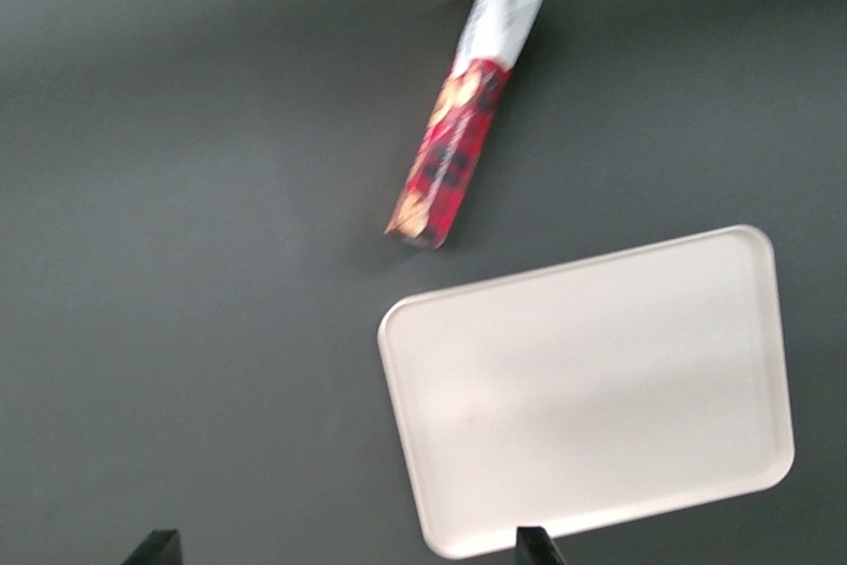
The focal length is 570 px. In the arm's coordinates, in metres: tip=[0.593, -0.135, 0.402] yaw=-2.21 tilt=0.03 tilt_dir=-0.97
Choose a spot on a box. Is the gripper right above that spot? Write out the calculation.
Box: pixel (467, 118)
Spot straight below the gripper: (367, 345)
Offset right in the picture ≈ 0.080 m
Offset up in the picture ≈ 0.185 m
Picture right, in the arm's axes = (cos(yaw), sin(yaw)) = (cos(-2.21), sin(-2.21)) = (-0.597, -0.803)
Picture up, in the arm's axes = (-sin(yaw), cos(yaw)) = (0.803, -0.597)
Move = offset right * picture right + offset up * picture up = 0.080 * (-0.597, -0.803) + 0.185 * (0.803, -0.597) = (0.101, -0.175) m
New position = tip + move = (0.593, -0.135) + (0.101, -0.175) = (0.694, -0.310) m
Length of the move = sqrt(0.101^2 + (-0.175)^2) = 0.202 m
Lined up (within 0.02 m)? 0.202 >= 0.02, so no
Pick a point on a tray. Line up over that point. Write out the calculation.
Tray: pixel (589, 391)
Spot straight below the gripper: (367, 345)
Offset right in the picture ≈ 0.215 m
Offset up in the picture ≈ -0.047 m
Picture right, in the arm's axes = (cos(yaw), sin(yaw)) = (cos(-2.21), sin(-2.21)) = (-0.597, -0.803)
Picture up, in the arm's axes = (-sin(yaw), cos(yaw)) = (0.803, -0.597)
Move = offset right * picture right + offset up * picture up = 0.215 * (-0.597, -0.803) + (-0.047) * (0.803, -0.597) = (-0.166, -0.145) m
New position = tip + move = (0.593, -0.135) + (-0.166, -0.145) = (0.427, -0.280) m
Length of the move = sqrt((-0.166)^2 + (-0.145)^2) = 0.220 m
Lined up to begin with (within 0.02 m)? 0.220 >= 0.02, so no
